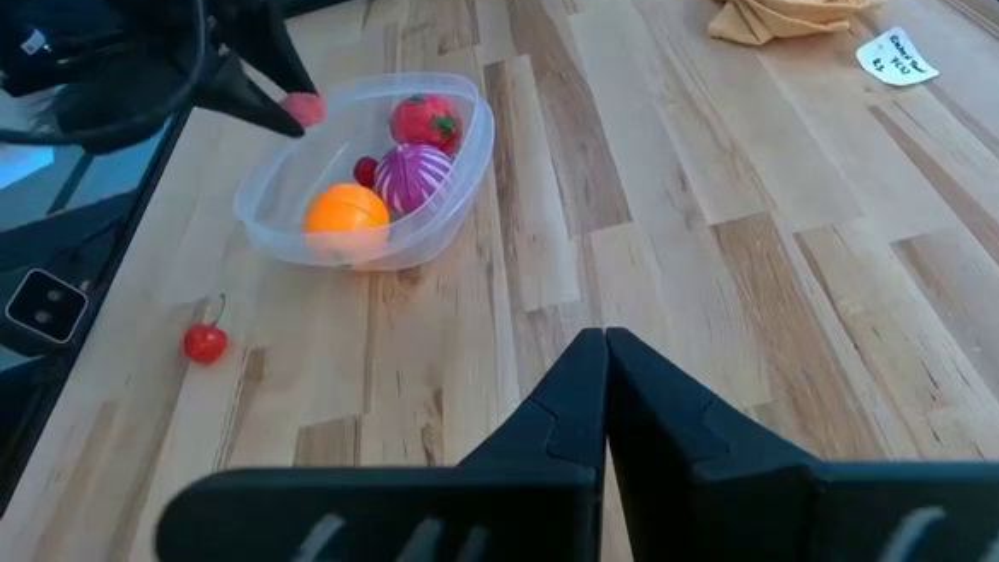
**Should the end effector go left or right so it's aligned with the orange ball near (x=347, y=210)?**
Left.

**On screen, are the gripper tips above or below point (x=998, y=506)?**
Above.

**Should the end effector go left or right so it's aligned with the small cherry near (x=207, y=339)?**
Left.

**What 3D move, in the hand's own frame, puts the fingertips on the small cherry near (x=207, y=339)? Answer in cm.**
Left: 23.6 cm, then down: 11.9 cm, then forward: 21.8 cm.

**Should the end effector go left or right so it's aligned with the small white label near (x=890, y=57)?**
Right.

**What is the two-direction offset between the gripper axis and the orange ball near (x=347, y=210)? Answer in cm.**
Left: 14.2 cm, then down: 4.0 cm.

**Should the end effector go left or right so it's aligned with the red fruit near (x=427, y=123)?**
Left.

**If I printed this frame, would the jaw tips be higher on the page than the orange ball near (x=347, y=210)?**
No.

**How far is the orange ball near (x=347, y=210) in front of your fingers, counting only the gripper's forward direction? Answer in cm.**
24.0 cm.

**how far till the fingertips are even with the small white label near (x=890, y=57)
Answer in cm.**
34.5 cm.

